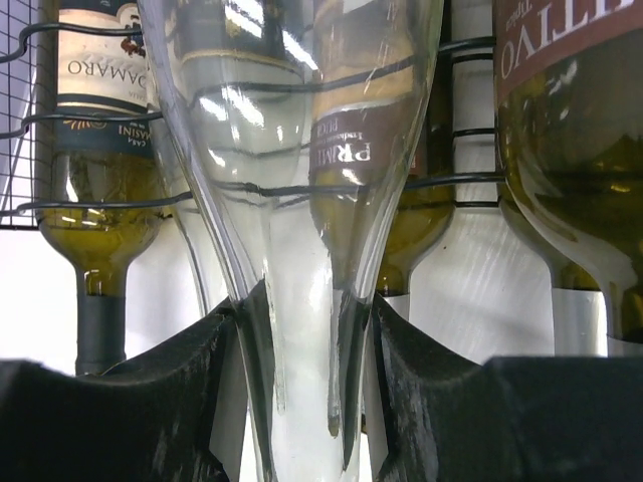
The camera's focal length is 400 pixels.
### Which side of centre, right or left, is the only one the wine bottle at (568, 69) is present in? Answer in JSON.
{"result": "right"}

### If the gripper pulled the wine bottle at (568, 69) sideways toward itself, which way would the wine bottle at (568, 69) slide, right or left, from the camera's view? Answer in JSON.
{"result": "left"}

